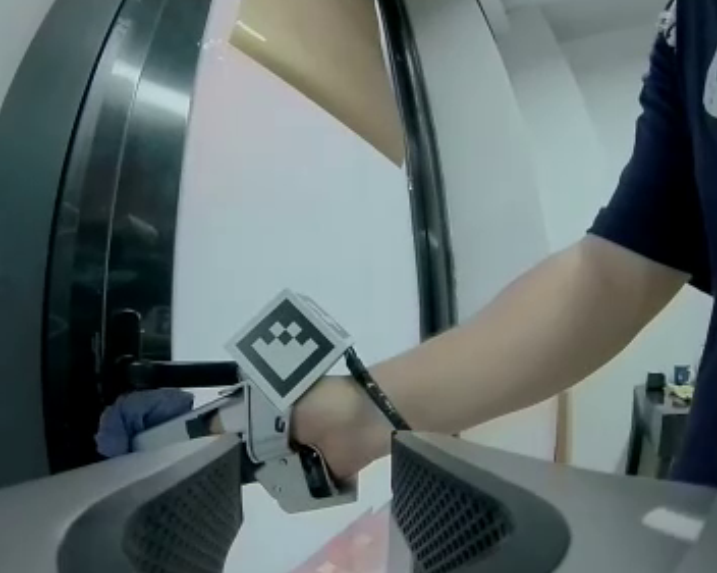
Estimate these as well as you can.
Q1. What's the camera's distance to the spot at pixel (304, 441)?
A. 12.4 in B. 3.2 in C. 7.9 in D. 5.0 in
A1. C. 7.9 in

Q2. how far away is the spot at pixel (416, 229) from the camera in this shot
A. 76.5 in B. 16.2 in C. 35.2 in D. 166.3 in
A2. C. 35.2 in

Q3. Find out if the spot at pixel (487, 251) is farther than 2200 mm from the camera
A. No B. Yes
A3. A. No

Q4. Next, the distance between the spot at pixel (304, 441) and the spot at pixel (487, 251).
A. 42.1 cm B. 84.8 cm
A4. B. 84.8 cm

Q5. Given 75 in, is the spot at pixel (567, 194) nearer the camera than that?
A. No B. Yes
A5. B. Yes

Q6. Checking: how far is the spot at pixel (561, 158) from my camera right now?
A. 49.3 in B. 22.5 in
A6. A. 49.3 in

